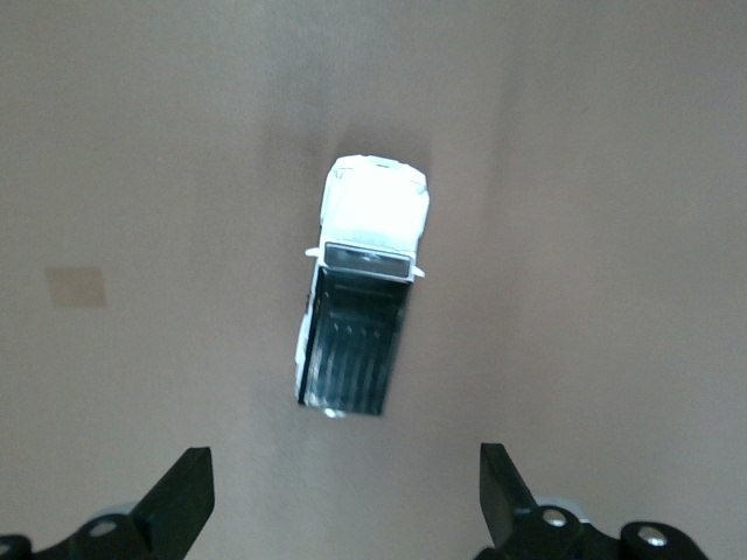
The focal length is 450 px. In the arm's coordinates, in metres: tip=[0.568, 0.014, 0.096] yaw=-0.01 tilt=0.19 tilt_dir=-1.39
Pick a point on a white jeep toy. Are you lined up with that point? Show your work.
White jeep toy: pixel (360, 289)
Going straight down, the gripper lands at: (351, 379)
Offset right in the picture ~ 0.007 m
Offset up in the picture ~ 0.045 m
Picture right, in the arm's axes = (cos(yaw), sin(yaw)) = (cos(-0.01), sin(-0.01)) = (1.000, -0.010)
Picture up, in the arm's axes = (-sin(yaw), cos(yaw)) = (0.010, 1.000)
Move = offset right * picture right + offset up * picture up = 0.007 * (1.000, -0.010) + 0.045 * (0.010, 1.000) = (0.007, 0.045) m
Target = tip + move = (0.568, 0.014) + (0.007, 0.045) = (0.575, 0.059) m
Length of the move = sqrt(0.007**2 + 0.045**2) = 0.046 m
Lined up (within 0.02 m)? 0.046 >= 0.02, so no
